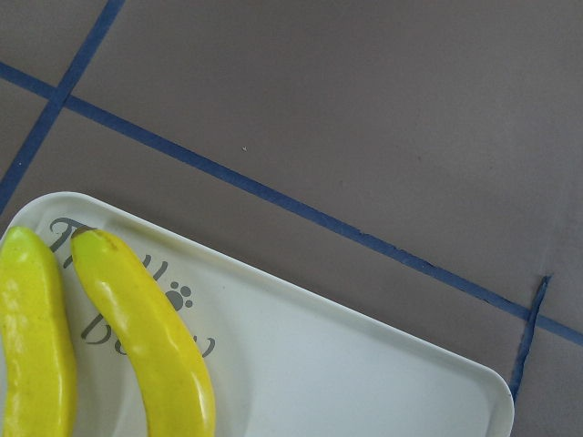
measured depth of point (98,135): 291 mm
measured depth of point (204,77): 314 mm
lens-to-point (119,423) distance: 272 mm
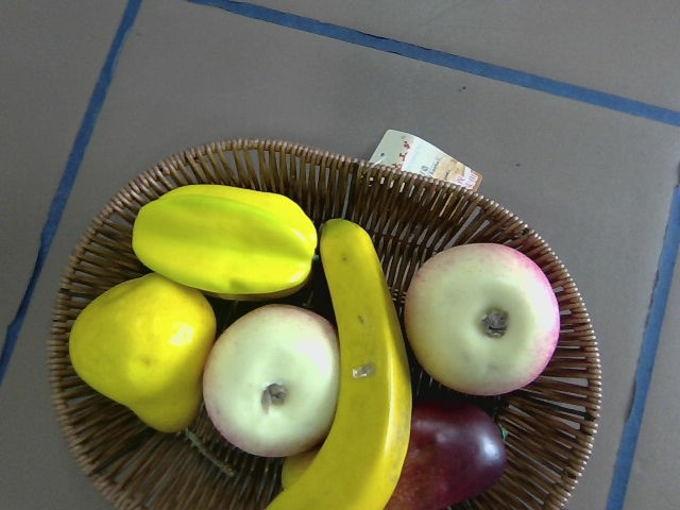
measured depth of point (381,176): 288 mm
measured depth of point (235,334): 252 mm
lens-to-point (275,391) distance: 240 mm
